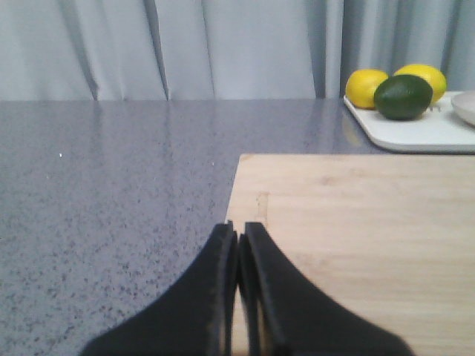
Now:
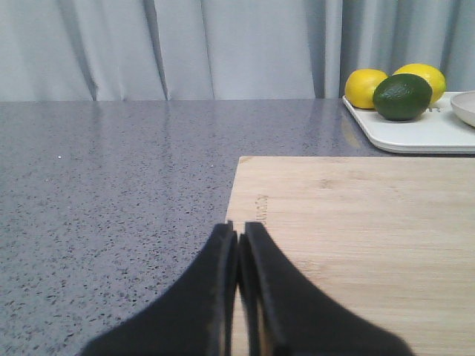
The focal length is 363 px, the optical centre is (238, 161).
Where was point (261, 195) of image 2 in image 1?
[262, 192]
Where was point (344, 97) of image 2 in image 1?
[345, 97]
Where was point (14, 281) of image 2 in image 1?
[15, 275]
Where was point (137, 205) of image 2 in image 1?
[138, 201]
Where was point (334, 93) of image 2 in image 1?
[334, 93]
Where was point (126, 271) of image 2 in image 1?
[127, 266]
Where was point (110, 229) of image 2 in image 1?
[111, 225]
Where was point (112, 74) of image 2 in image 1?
[113, 74]
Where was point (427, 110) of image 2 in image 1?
[428, 109]
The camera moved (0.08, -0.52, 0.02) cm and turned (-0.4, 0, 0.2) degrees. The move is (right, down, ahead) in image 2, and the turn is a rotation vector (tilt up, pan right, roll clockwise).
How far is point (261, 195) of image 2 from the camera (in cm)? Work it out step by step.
Match in image 1: (262, 192)
Lens distortion: small
Without the rotation = (262, 192) rotated by (0.4, 0, -0.2) degrees = (262, 189)
Shift in y = 189 − 195 = -6 px, too small to triangulate
Depth by eye ≈ 29.8 cm
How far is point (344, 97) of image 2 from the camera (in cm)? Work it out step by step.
Match in image 1: (345, 97)
Lens distortion: small
Without the rotation = (345, 97) rotated by (0.4, 0, -0.2) degrees = (345, 94)
Shift in y = 94 − 97 = -3 px, too small to triangulate
Depth by eye ≈ 61.4 cm
